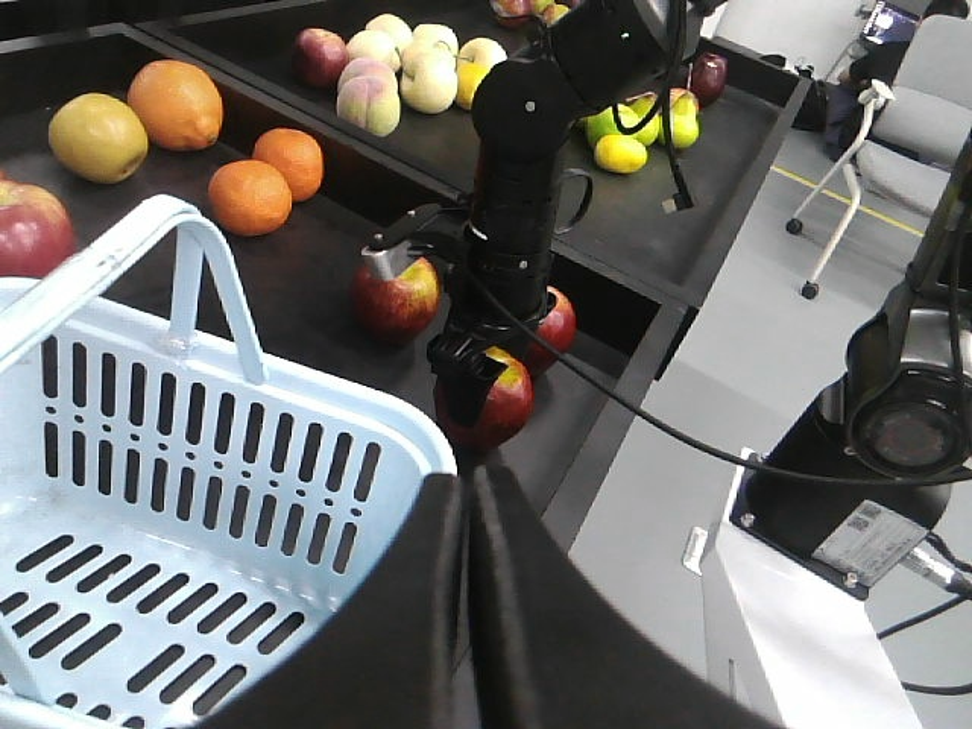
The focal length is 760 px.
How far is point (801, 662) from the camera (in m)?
0.43
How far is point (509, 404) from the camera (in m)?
0.56
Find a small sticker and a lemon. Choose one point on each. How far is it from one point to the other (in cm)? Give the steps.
Small sticker: at (872, 539), depth ≈ 45.8 cm
Lemon: at (96, 135), depth ≈ 70.6 cm
Offset across the image ≈ 65.6 cm
Depth offset = 70.6 − 45.8 = 24.8 cm
Straight-line distance = √(offset across the image² + depth offset²) = √(65.6² + 24.8²) = 70.1 cm
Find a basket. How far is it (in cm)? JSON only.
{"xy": [204, 489], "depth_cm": 45.0}
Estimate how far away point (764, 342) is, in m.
2.38
